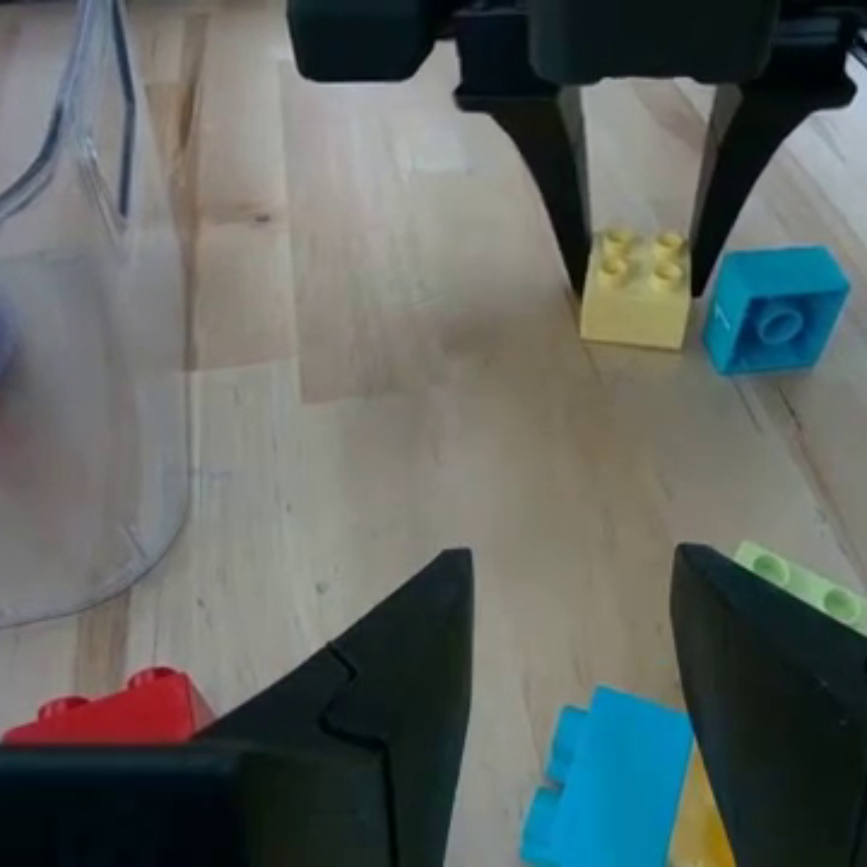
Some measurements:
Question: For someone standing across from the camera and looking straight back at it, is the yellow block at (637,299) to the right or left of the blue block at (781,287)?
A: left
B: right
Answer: B

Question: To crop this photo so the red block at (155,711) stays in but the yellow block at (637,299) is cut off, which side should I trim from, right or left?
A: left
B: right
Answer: B

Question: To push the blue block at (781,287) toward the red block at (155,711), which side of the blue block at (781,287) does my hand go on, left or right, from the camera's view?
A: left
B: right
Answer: B

